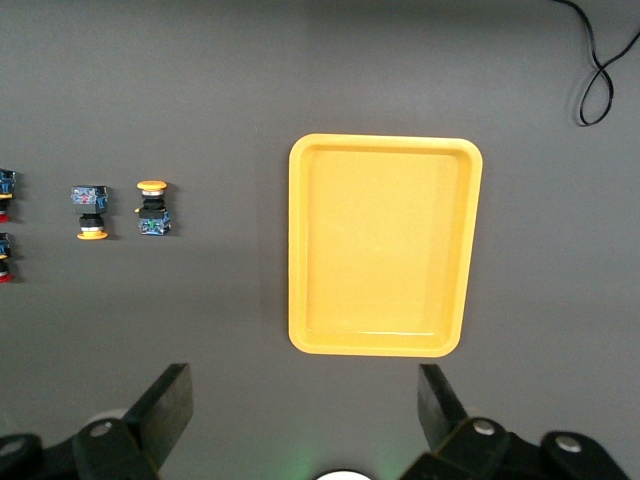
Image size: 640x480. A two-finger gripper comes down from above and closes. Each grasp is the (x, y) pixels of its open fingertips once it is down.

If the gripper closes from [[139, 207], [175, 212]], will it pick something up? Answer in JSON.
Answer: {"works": true}

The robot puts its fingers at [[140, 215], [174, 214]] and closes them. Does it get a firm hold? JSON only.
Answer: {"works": true}

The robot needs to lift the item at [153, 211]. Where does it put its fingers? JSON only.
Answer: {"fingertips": [[143, 179], [167, 235]]}

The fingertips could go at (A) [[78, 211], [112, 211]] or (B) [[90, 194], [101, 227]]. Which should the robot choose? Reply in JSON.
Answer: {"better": "A", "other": "too_narrow"}

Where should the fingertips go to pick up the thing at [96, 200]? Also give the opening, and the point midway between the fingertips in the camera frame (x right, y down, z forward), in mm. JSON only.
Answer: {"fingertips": [[70, 209], [120, 211]], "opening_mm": 77, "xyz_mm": [-343, -47, 579]}

